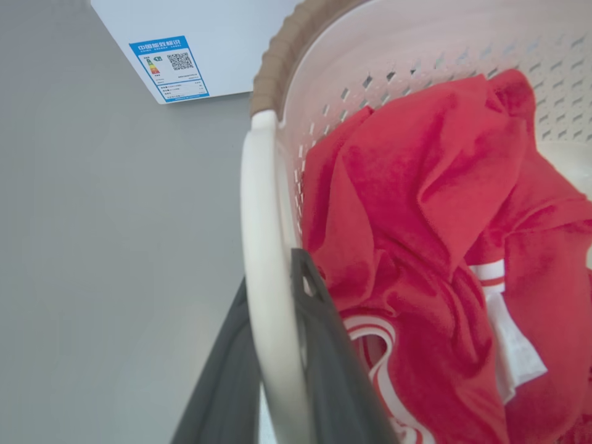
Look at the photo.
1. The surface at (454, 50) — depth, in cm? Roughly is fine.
Estimated at 14 cm.
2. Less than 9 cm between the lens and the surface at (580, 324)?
no
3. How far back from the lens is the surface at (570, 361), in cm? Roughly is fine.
Looks like 14 cm.
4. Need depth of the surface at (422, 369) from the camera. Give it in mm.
Somewhere near 148 mm.
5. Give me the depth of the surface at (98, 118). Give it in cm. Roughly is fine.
It's roughly 25 cm from the lens.
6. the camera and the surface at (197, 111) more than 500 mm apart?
no
